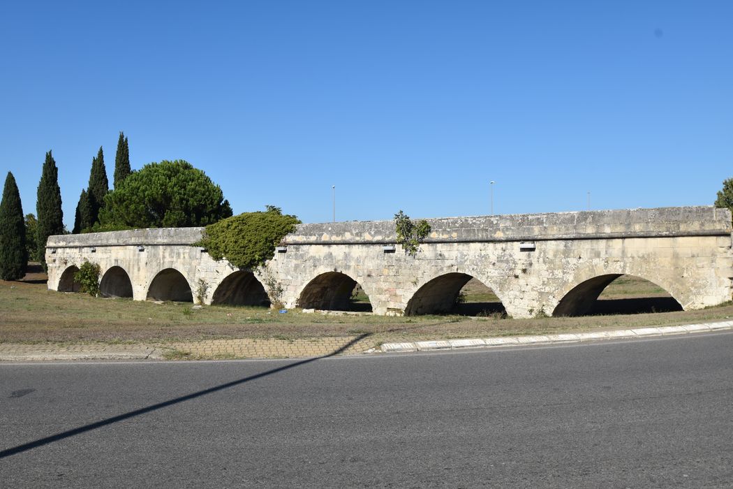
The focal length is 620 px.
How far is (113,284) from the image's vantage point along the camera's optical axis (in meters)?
34.1

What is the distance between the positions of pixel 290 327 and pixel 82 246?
25738mm

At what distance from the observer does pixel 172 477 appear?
14.0ft

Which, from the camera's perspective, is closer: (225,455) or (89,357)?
(225,455)

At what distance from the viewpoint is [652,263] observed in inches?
595

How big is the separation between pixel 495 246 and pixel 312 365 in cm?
1048

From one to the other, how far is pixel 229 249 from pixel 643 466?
69.1ft

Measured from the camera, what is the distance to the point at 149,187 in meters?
44.5

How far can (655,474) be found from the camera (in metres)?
4.12

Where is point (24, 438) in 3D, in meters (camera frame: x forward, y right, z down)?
(5.14, -2.84, 1.61)

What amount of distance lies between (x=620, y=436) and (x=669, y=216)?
38.1 feet

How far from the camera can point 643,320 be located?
1195 cm

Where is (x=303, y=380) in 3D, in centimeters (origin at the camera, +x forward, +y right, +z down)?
(725, -74, 159)

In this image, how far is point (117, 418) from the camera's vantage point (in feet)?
18.7

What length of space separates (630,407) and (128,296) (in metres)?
33.6

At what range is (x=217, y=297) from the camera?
25.5 m

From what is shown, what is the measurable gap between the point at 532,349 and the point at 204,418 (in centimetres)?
510

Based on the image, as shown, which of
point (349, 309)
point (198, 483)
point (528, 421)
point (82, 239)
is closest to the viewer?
point (198, 483)

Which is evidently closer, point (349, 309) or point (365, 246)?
point (365, 246)

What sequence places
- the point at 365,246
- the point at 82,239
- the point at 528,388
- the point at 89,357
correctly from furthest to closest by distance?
the point at 82,239 > the point at 365,246 > the point at 89,357 > the point at 528,388

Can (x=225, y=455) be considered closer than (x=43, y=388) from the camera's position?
Yes

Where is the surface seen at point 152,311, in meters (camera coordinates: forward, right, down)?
(21.77, -7.50, 2.36)

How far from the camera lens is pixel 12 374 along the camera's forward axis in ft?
26.0
